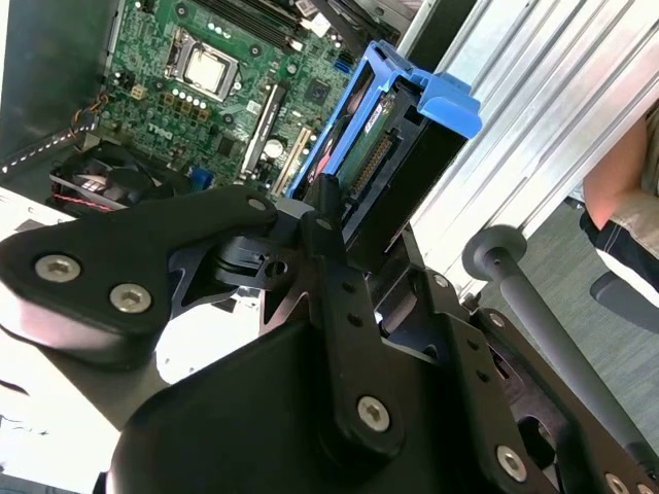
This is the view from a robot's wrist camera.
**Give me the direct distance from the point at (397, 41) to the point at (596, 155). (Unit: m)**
0.267 m

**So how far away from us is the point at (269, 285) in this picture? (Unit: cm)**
Maybe 11.2 cm.

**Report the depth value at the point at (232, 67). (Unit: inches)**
15.7 in, roughly.

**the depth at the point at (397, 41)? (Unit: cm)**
38.4 cm or so.

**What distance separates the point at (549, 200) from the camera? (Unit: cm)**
The point at (549, 200) sits about 49.0 cm away.

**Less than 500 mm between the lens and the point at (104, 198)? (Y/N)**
Y

